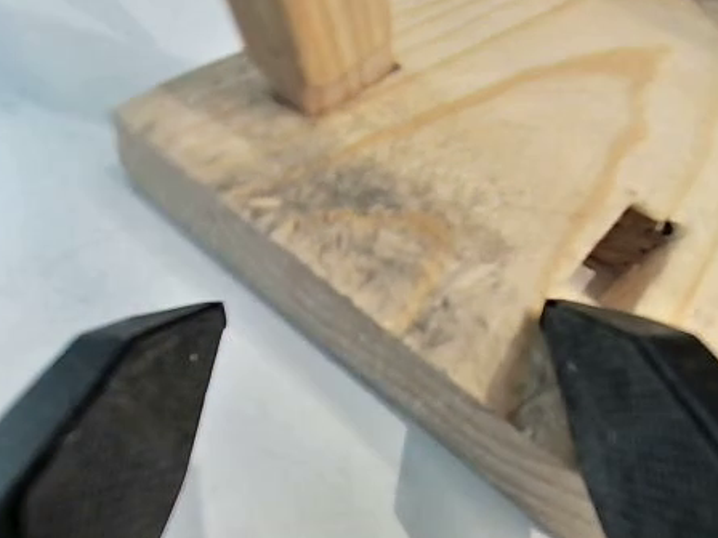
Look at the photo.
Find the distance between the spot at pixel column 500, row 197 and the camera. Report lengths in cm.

11.9 centimeters.

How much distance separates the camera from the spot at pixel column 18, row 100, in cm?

16.8 centimeters.

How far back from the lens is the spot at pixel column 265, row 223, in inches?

4.5 inches.

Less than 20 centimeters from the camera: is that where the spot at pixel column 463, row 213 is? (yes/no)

Yes.

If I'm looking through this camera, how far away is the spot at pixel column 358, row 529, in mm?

103 millimeters.

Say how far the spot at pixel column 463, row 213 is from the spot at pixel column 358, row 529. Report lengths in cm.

7.5 centimeters.

